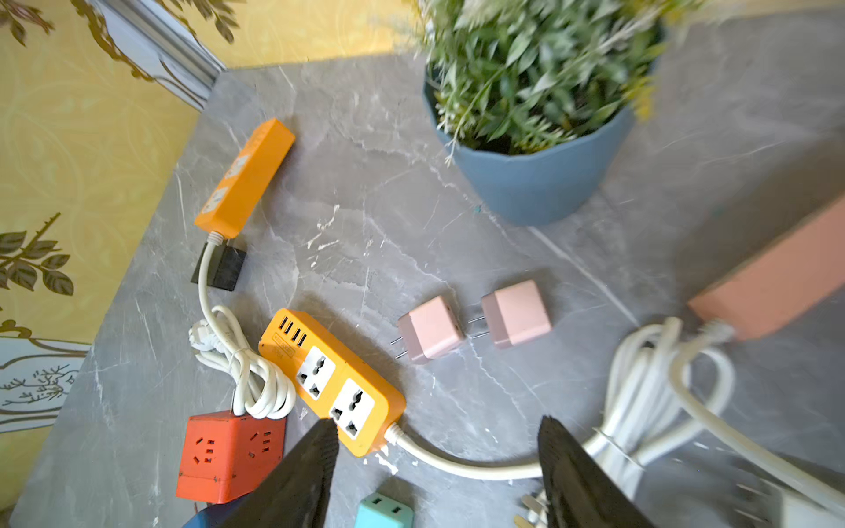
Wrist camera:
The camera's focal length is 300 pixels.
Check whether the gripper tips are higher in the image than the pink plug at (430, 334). No.
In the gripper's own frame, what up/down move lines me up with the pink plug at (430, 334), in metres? It's 0.071 meters down in the gripper's frame.
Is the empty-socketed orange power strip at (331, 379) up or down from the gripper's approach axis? It's down in the gripper's frame.
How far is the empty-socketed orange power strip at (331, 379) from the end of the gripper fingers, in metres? About 0.195 meters straight-line.
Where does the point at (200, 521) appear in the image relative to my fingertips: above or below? The point at (200, 521) appears below the fingertips in the image.
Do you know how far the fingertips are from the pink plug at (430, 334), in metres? The pink plug at (430, 334) is 0.153 meters away.
